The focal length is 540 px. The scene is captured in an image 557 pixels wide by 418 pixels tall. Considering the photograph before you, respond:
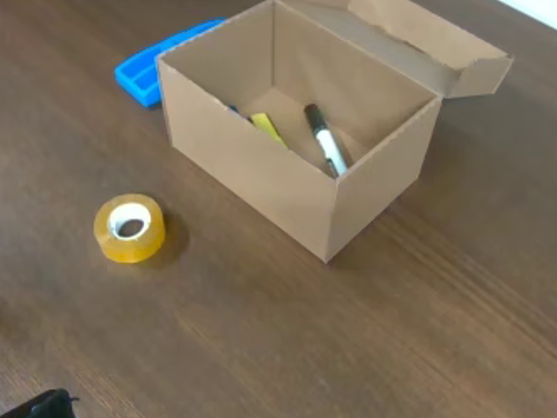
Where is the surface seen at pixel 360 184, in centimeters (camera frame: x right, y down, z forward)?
(6.2, -1.8, 40.1)

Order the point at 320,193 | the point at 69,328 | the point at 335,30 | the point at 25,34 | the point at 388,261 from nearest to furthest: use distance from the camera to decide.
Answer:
the point at 320,193 → the point at 69,328 → the point at 388,261 → the point at 335,30 → the point at 25,34

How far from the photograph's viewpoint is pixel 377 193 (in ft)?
1.45

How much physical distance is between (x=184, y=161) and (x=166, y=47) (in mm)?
142

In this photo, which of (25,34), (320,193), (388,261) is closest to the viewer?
(320,193)

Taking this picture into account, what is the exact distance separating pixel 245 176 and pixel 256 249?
0.06m

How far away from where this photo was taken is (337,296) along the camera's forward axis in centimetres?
42.9

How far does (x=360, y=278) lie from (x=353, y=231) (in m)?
0.04

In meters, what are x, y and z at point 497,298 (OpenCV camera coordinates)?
(0.180, 0.073, 0.426)

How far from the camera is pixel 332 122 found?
21.51 inches

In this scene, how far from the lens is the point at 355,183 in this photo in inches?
15.49

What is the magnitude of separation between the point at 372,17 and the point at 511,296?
1.100ft

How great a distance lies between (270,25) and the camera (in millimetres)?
524

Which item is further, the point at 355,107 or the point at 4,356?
the point at 355,107

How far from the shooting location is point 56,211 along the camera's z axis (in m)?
0.48

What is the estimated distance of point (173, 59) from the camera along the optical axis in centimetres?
46.1

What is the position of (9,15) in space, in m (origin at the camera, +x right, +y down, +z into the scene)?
(-0.302, -0.219, 0.657)

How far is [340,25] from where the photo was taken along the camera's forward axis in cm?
51.0

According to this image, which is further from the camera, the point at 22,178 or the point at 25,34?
the point at 25,34

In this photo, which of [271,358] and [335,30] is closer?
[271,358]

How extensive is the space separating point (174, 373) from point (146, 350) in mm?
28

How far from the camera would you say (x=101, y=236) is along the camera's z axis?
0.45 m

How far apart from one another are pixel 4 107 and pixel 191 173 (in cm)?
20.4
